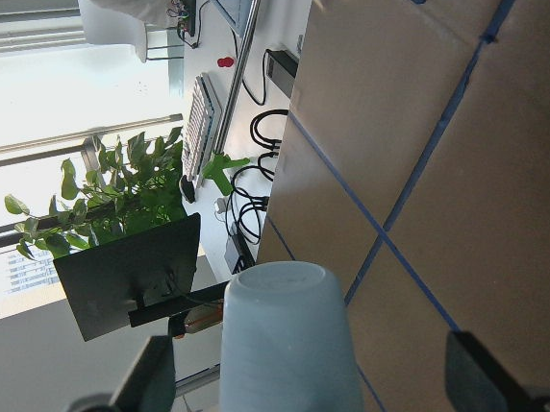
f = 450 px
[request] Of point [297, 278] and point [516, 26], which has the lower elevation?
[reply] point [516, 26]
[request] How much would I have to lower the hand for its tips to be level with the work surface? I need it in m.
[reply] 0.252 metres
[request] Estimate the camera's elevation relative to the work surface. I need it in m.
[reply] 0.314 metres
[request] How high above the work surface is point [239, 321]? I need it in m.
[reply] 0.260 metres
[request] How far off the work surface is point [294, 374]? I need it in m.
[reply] 0.247 metres
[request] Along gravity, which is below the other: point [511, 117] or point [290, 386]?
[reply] point [511, 117]
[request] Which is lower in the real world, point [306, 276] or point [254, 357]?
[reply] point [306, 276]
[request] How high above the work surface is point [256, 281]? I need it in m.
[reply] 0.245 metres
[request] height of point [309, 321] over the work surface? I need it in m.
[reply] 0.235 metres
